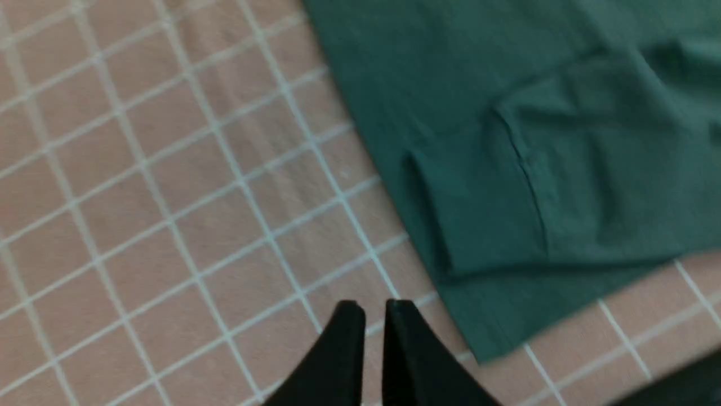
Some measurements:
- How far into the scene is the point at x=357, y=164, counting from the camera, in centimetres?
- 29 centimetres or so.
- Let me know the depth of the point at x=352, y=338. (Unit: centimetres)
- It's roughly 9 centimetres from the lens.
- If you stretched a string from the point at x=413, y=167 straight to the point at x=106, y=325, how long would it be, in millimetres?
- Roughly 199 millimetres in a straight line.
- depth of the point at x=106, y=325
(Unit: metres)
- That's 0.30 metres.
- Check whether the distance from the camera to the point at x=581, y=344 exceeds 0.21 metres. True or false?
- True.
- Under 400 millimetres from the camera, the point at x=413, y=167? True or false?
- True.
